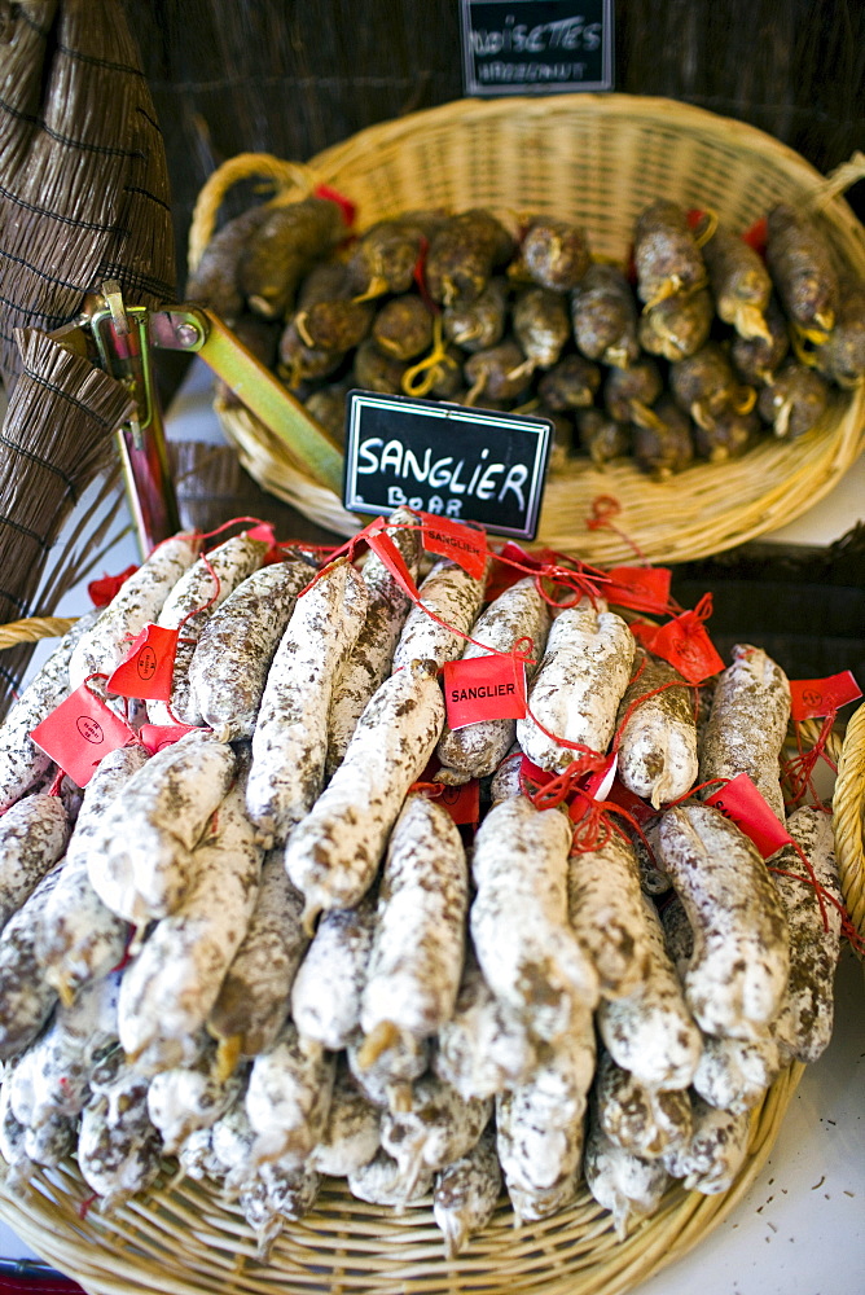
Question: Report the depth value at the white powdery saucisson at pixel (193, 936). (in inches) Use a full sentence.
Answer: The white powdery saucisson at pixel (193, 936) appears at a camera distance of 23.6 inches.

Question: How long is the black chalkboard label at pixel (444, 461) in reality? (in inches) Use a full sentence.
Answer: The object referred to as the black chalkboard label at pixel (444, 461) is roughly 5.3 inches long.

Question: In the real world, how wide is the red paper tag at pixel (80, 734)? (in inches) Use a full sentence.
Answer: A gripper closing on the red paper tag at pixel (80, 734) needs an opening of about 1.6 inches.

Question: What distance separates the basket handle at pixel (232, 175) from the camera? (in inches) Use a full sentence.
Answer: The estimated depth of the basket handle at pixel (232, 175) from the camera is 42.7 inches.

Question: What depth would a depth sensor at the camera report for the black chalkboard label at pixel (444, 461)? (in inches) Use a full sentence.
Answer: The black chalkboard label at pixel (444, 461) sits 32.3 inches from the camera.

